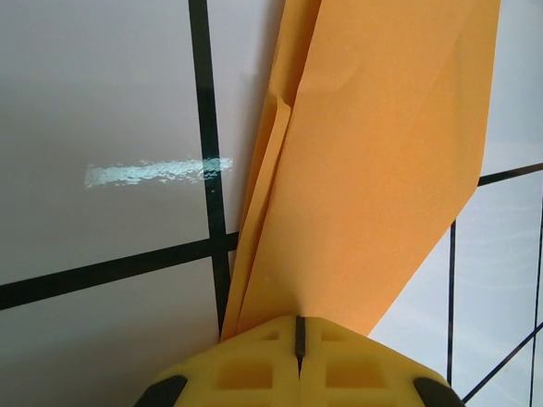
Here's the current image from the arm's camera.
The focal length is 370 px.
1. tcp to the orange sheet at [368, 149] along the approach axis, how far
Roughly 3.0 centimetres
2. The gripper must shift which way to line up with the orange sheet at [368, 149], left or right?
Right
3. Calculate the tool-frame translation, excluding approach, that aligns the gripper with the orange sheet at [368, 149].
Right 1.9 centimetres, then up 4.0 centimetres
